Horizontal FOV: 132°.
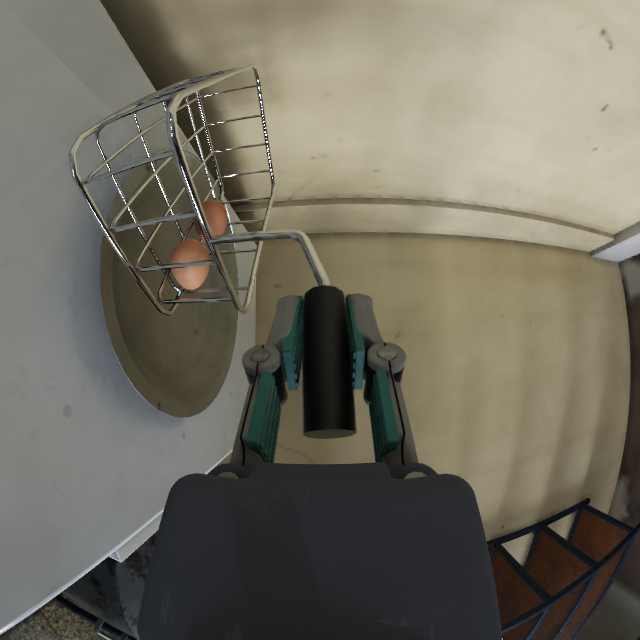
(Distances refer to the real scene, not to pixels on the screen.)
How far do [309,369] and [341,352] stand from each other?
0.050 feet

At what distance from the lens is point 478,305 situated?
3.349 feet

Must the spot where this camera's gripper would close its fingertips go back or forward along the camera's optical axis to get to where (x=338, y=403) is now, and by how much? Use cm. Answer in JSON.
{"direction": "back", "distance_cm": 3.3}

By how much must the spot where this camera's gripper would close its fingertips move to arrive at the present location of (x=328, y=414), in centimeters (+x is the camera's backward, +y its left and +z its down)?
(3.7, -0.1, 3.0)

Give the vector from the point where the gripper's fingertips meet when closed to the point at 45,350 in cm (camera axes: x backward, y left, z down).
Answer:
(-1.8, 23.9, 2.1)

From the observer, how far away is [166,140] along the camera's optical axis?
32.0 centimetres

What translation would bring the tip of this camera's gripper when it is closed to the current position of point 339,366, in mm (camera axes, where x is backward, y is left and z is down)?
(24, -6, 14)

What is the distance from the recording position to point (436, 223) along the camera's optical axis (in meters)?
0.973

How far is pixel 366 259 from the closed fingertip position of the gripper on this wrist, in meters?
0.978

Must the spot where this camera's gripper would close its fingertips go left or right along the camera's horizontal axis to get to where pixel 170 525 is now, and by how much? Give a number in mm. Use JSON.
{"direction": "left", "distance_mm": 33}

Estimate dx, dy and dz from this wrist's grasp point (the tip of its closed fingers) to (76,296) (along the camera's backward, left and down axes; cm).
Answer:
(-5.9, 23.9, -2.8)

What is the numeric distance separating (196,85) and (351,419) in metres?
0.209

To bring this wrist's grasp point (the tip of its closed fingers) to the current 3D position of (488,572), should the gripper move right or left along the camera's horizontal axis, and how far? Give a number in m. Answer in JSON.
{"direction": "right", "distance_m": 0.029}

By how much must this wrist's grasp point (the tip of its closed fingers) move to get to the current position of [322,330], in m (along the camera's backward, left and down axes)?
(0.016, 0.001, -0.001)

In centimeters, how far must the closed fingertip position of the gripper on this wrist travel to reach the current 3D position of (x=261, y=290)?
96.7

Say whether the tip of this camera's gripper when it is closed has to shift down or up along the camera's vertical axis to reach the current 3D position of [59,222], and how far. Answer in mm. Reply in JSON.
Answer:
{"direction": "up", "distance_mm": 95}

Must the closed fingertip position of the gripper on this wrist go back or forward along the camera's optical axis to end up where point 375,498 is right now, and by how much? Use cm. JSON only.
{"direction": "back", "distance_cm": 9.0}

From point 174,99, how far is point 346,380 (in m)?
0.171

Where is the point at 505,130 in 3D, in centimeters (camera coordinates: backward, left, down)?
(-46.9, -46.6, -47.6)

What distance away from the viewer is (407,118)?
1.641 feet
